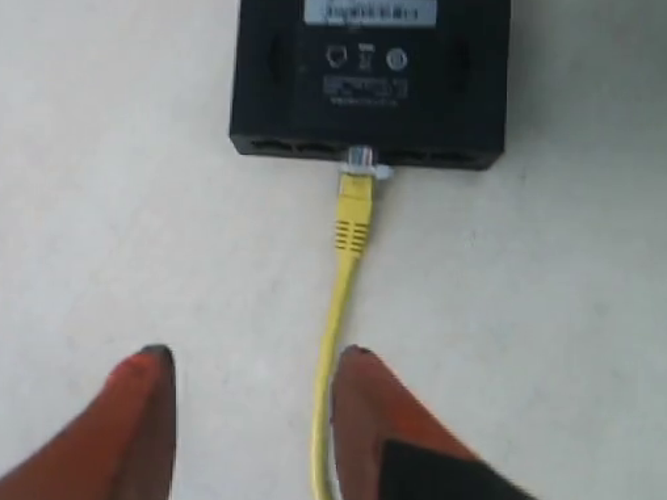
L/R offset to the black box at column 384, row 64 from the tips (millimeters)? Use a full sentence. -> Laterally, the black box at column 384, row 64 lies away from the gripper tips by 38 millimeters to the right.
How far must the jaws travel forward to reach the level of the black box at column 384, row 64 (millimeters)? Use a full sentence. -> Looking down the gripper's axis, the fingertips are behind the black box at column 384, row 64 by 100 millimeters.
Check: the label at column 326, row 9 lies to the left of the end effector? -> Nope.
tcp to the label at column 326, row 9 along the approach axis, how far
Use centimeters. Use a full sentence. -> Along the gripper's pointing direction, the label at column 326, row 9 lies ahead of the fingertips by 11.0 centimeters.
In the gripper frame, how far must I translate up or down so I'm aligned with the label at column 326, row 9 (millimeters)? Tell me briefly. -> Go 62 millimeters up.
